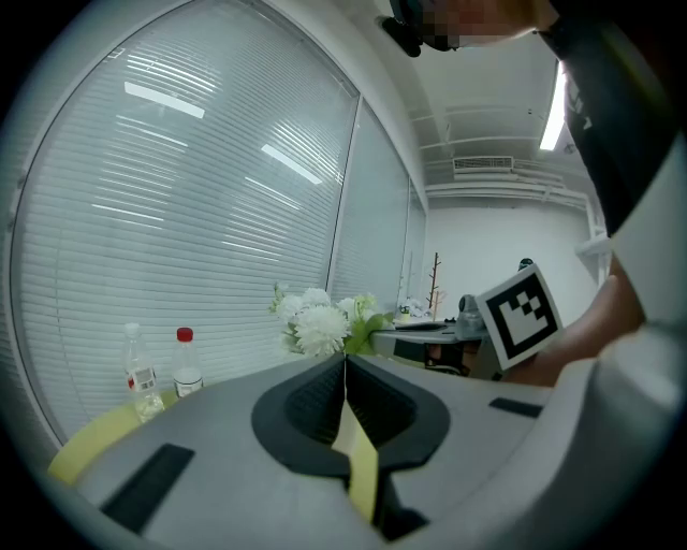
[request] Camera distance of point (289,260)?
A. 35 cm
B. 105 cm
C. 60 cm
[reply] C.
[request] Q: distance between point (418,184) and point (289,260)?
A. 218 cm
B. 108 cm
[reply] A.
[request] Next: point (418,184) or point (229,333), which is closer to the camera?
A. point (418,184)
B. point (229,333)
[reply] B.
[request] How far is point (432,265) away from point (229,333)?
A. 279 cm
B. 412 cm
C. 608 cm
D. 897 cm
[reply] A.
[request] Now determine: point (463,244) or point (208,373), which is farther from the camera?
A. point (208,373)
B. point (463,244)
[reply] B.
